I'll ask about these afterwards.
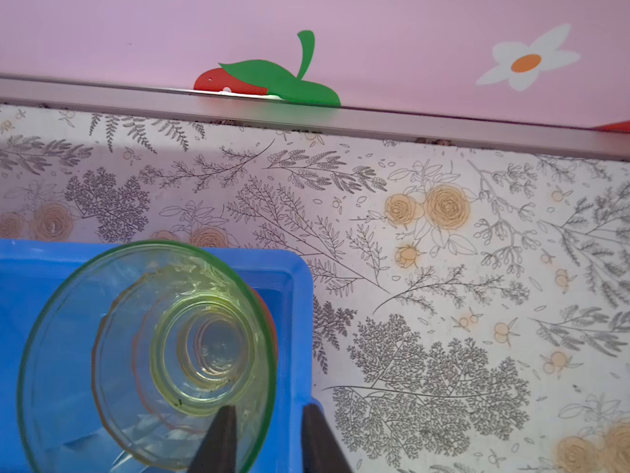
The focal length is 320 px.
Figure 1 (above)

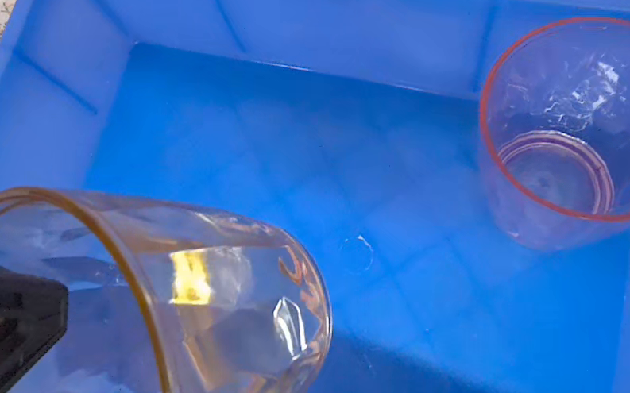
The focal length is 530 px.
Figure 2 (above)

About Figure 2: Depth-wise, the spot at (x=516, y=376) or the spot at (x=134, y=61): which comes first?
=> spot at (x=516, y=376)
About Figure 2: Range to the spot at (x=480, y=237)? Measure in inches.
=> 12.1
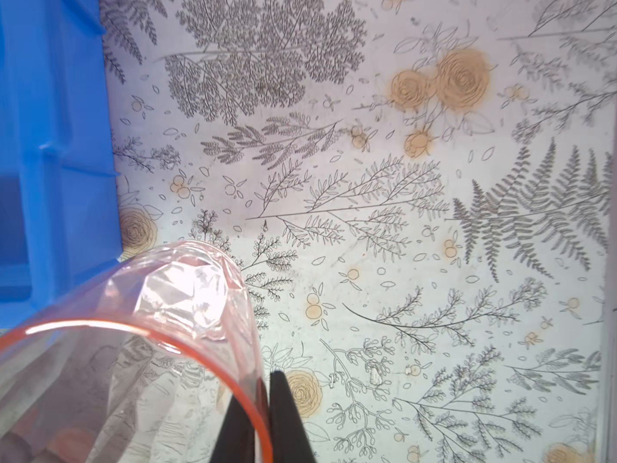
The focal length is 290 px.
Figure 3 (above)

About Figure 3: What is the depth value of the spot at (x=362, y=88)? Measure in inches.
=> 9.2
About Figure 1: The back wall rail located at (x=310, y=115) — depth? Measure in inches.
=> 12.7
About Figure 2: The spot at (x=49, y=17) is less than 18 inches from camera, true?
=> yep
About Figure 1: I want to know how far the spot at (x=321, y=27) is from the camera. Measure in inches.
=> 9.8
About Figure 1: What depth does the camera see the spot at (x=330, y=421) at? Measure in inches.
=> 10.3
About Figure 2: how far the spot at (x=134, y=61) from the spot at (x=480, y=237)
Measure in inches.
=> 10.2
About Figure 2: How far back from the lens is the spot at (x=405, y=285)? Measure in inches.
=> 12.1
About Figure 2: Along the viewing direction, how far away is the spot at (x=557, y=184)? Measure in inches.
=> 12.0
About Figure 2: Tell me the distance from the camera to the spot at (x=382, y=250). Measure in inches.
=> 12.4
